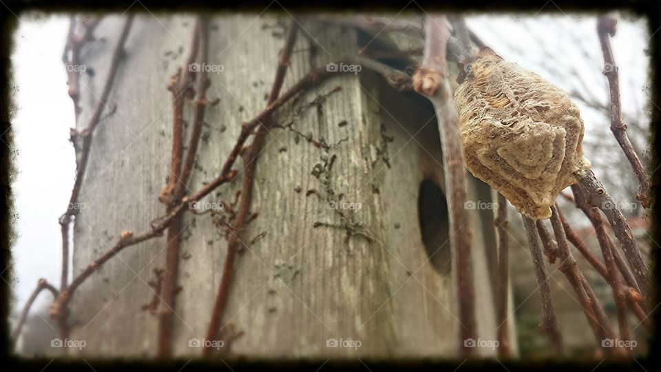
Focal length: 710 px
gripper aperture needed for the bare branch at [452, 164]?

Width-wise, the bare branch at [452, 164] comes in at 0.2 inches.

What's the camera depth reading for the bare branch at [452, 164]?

The distance from the camera to the bare branch at [452, 164] comes out to 7.3 inches.

